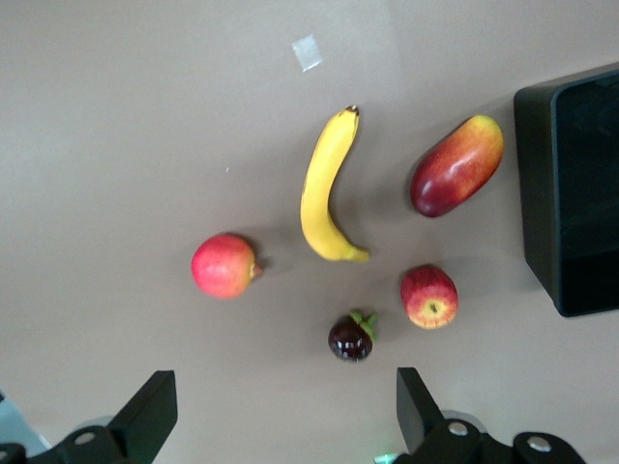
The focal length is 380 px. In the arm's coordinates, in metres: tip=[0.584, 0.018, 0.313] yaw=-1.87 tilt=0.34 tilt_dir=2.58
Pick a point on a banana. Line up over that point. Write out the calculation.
Banana: pixel (325, 189)
Where the gripper would land: (325, 188)
Error right in the image ~ 0.000 m
Error up in the image ~ -0.002 m
Image right, in the arm's axes = (cos(yaw), sin(yaw)) = (cos(-1.87), sin(-1.87)) = (-0.295, -0.956)
Image up, in the arm's axes = (-sin(yaw), cos(yaw)) = (0.956, -0.295)
Move = error right * image right + error up * image up = 0.000 * (-0.295, -0.956) + (-0.002) * (0.956, -0.295) = (-0.002, 0.001) m
Target = tip + move = (0.584, 0.018) + (-0.002, 0.001) = (0.582, 0.019) m
Length of the move = sqrt((-0.002)**2 + 0.001**2) = 0.002 m
Already lined up (within 0.02 m)? 0.002 < 0.02, so yes
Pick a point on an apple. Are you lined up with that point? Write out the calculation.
Apple: pixel (428, 296)
Where the gripper would land: (325, 188)
Error right in the image ~ 0.122 m
Error up in the image ~ -0.124 m
Image right, in the arm's axes = (cos(yaw), sin(yaw)) = (cos(-1.87), sin(-1.87)) = (-0.295, -0.956)
Image up, in the arm's axes = (-sin(yaw), cos(yaw)) = (0.956, -0.295)
Move = error right * image right + error up * image up = 0.122 * (-0.295, -0.956) + (-0.124) * (0.956, -0.295) = (-0.155, -0.080) m
Target = tip + move = (0.584, 0.018) + (-0.155, -0.080) = (0.429, -0.062) m
Length of the move = sqrt((-0.155)**2 + (-0.080)**2) = 0.174 m
Lined up (within 0.02 m)? 0.174 >= 0.02, so no
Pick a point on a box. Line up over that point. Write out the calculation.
Box: pixel (537, 193)
Where the gripper would land: (325, 188)
Error right in the image ~ 0.221 m
Error up in the image ~ 0.001 m
Image right, in the arm's axes = (cos(yaw), sin(yaw)) = (cos(-1.87), sin(-1.87)) = (-0.295, -0.956)
Image up, in the arm's axes = (-sin(yaw), cos(yaw)) = (0.956, -0.295)
Move = error right * image right + error up * image up = 0.221 * (-0.295, -0.956) + 0.001 * (0.956, -0.295) = (-0.064, -0.212) m
Target = tip + move = (0.584, 0.018) + (-0.064, -0.212) = (0.520, -0.194) m
Length of the move = sqrt((-0.064)**2 + (-0.212)**2) = 0.221 m
Already lined up (within 0.02 m)? 0.221 >= 0.02, so no
